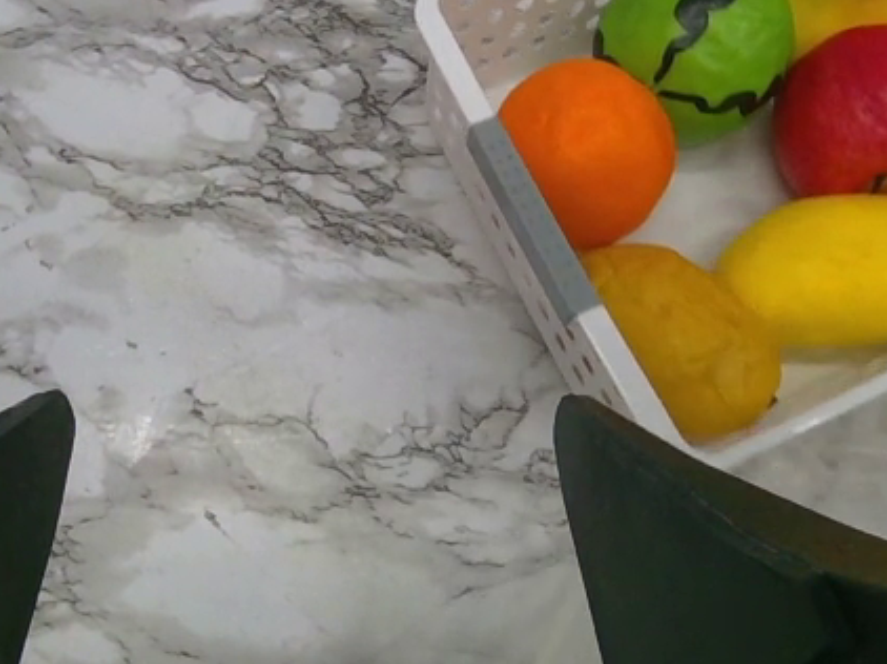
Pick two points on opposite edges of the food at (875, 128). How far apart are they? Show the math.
Actual size ≈ 7.0 cm
Edge pixels: (871, 25), (878, 189)
Apparent size = sqrt((878 - 871)^2 + (189 - 25)^2) = 164 px
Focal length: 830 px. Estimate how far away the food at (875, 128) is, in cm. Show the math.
Distance from the camera = focal length * actual size / apparent size = 830 * 7.0 / 164 = 35.4 cm
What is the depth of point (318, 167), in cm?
38.7
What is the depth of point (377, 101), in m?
0.397
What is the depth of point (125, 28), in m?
0.402
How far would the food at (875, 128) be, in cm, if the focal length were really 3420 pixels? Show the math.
Distance from the camera = focal length * actual size / apparent size = 3420 * 7.0 / 164 = 146.0 cm
